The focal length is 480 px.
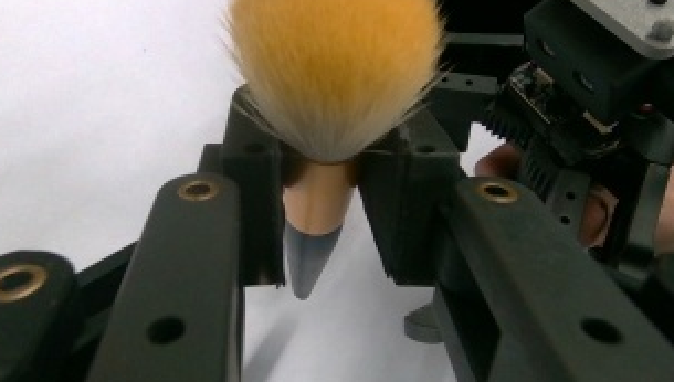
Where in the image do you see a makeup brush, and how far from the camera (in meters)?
(332, 78), 0.077 meters

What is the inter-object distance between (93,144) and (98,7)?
0.11 meters

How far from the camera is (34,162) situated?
0.691ft

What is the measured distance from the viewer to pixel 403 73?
8.0 cm

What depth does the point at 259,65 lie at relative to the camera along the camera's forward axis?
0.260ft

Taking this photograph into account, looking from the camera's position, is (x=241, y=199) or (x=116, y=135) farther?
(x=116, y=135)

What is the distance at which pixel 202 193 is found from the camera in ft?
0.27

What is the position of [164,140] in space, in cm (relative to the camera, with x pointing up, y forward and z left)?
(2.8, 25.8, 9.6)

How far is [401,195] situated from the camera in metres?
0.09

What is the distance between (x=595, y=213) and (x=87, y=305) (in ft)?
0.57

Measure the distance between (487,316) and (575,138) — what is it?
12.8cm

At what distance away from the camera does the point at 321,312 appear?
250 mm

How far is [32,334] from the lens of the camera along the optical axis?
0.168 feet

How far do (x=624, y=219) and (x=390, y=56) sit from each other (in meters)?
0.14

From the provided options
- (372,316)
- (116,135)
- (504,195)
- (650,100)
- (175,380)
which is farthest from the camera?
(372,316)

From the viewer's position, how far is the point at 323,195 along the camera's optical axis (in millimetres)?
110

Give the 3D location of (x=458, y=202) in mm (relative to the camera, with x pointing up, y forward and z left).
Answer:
(-2, 81, -20)

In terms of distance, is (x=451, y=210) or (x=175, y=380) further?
(x=451, y=210)
